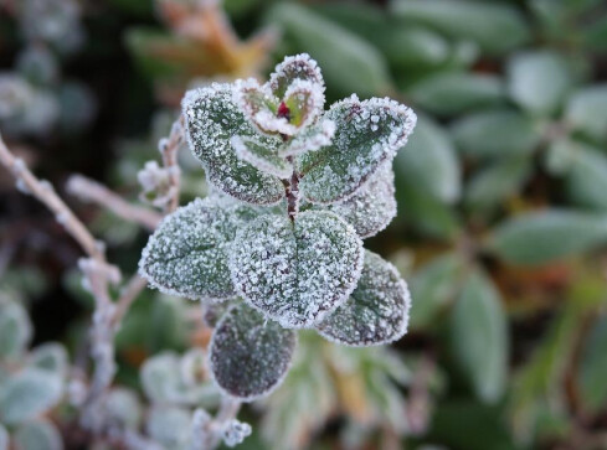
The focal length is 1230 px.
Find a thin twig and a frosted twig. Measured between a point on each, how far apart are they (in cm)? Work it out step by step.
Thin twig: at (111, 201), depth ≈ 21.0 cm
Frosted twig: at (171, 161), depth ≈ 17.6 cm
Offset across the image ≈ 1.5 cm
Depth offset = 21.0 − 17.6 = 3.4 cm
Distance = √(offset across the image² + depth offset²) = √(1.5² + 3.4²) = 3.7 cm
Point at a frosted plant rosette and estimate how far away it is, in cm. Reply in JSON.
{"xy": [284, 223], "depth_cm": 15.6}
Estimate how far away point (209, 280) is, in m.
0.160
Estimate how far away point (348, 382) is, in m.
0.271
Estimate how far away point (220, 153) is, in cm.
15.3
